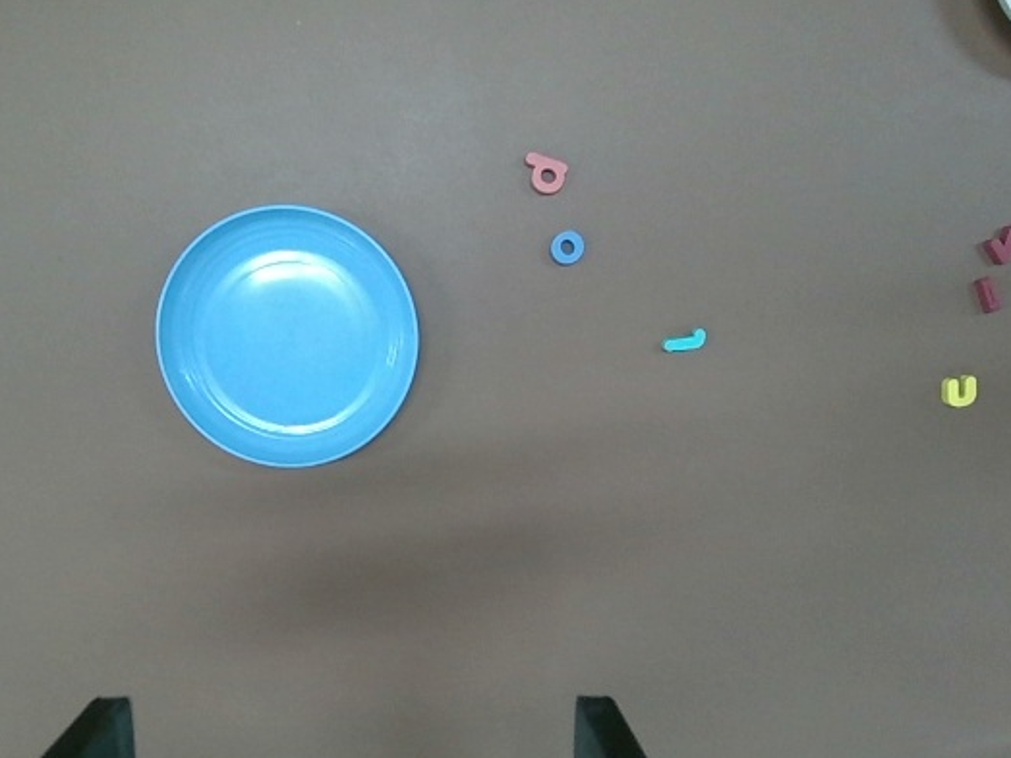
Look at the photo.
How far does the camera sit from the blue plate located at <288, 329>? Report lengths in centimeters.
58 centimeters.
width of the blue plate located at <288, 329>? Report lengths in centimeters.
20 centimeters.
